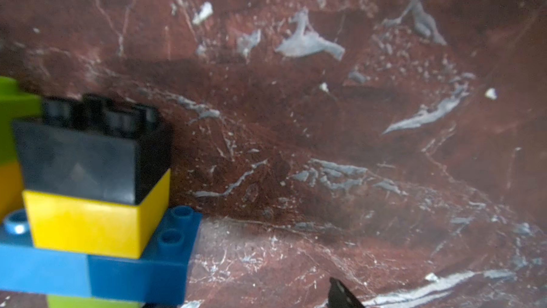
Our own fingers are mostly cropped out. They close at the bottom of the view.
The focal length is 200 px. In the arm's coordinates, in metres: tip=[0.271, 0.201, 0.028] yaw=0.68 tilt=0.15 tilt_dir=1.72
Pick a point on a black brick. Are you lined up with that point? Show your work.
Black brick: at (92, 158)
Spot straight below the gripper: (251, 259)
Gap right in the image ≈ -0.049 m
Gap up in the image ≈ 0.063 m
Image right, in the arm's axes = (cos(yaw), sin(yaw)) = (cos(0.68), sin(0.68)) = (0.778, 0.629)
Image up, in the arm's axes = (-sin(yaw), cos(yaw)) = (-0.629, 0.778)
Move = gap right * image right + gap up * image up = -0.049 * (0.778, 0.629) + 0.063 * (-0.629, 0.778) = (-0.078, 0.018) m
New position = tip + move = (0.271, 0.201) + (-0.078, 0.018) = (0.193, 0.219) m
Length of the move = sqrt((-0.078)^2 + 0.018^2) = 0.080 m
Lined up (within 0.02 m)? 0.080 >= 0.02, so no
